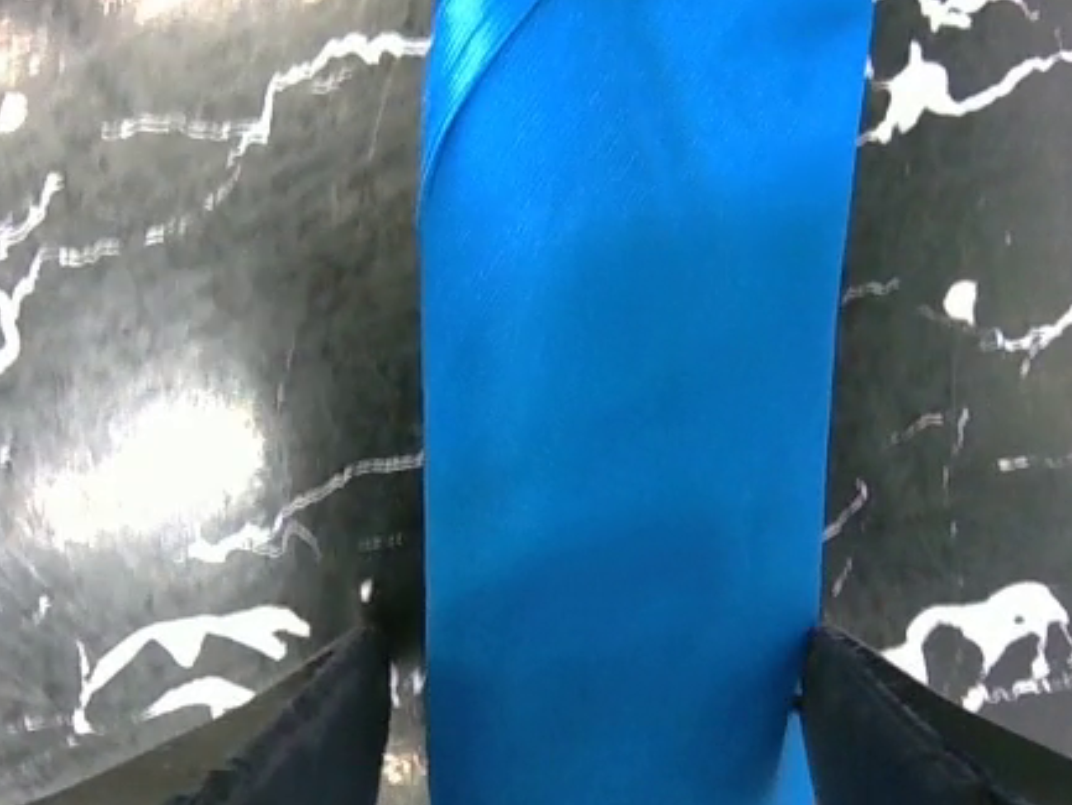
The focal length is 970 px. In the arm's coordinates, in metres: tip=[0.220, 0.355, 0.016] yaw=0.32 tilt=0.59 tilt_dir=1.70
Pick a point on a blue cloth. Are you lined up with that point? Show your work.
Blue cloth: pixel (635, 187)
Spot straight below the gripper: (587, 644)
Gap right in the image ≈ 0.004 m
Gap up in the image ≈ 0.066 m
Image right, in the arm's axes = (cos(yaw), sin(yaw)) = (cos(0.32), sin(0.32)) = (0.949, 0.315)
Image up, in the arm's axes = (-sin(yaw), cos(yaw)) = (-0.315, 0.949)
Move = gap right × image right + gap up × image up = 0.004 × (0.949, 0.315) + 0.066 × (-0.315, 0.949) = (-0.017, 0.064) m
New position = tip + move = (0.220, 0.355) + (-0.017, 0.064) = (0.203, 0.419) m
Length of the move = √((-0.017)² + 0.064²) = 0.066 m
Lined up (within 0.02 m)? 0.066 ≥ 0.02, so no
